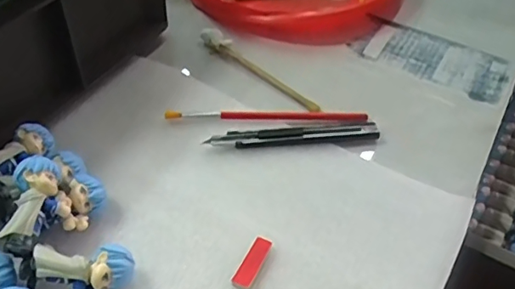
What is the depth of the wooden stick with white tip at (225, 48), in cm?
48.3
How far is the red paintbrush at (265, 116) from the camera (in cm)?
44.2
